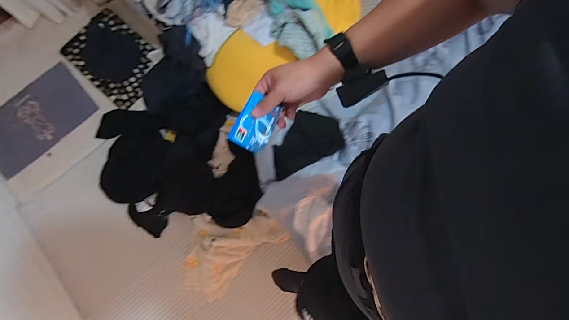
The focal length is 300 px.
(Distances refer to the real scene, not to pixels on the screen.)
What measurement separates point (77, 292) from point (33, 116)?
0.97m

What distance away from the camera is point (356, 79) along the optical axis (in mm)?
413

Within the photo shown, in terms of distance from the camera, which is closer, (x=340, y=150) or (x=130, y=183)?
(x=340, y=150)

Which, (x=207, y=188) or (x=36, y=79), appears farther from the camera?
(x=36, y=79)

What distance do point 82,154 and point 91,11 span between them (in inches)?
33.06

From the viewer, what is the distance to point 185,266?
140.5cm

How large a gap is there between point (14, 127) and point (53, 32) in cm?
57.2

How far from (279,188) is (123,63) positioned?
1.19 meters

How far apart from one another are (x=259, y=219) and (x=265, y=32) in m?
0.83

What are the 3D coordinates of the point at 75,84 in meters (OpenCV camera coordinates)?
(-1.173, -0.426, 1.667)

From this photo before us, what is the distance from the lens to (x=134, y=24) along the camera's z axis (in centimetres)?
167.0

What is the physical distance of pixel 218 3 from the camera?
45.65 inches

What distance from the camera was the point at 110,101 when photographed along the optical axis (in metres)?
1.63

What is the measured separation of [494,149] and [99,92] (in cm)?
187.4

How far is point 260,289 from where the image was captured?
1.38 metres

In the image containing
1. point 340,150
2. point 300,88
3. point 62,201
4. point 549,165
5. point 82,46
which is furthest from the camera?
point 82,46

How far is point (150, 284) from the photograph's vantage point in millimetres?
1405

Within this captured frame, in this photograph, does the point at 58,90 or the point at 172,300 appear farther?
the point at 58,90

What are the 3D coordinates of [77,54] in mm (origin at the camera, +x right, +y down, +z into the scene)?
(-1167, -594, 1680)

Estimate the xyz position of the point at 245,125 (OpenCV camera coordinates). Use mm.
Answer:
(-62, -55, 471)

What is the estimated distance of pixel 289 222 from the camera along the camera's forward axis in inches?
50.89

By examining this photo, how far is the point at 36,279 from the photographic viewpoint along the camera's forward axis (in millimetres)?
1385

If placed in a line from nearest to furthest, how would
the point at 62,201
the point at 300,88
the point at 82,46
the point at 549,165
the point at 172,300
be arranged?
the point at 549,165
the point at 300,88
the point at 172,300
the point at 62,201
the point at 82,46
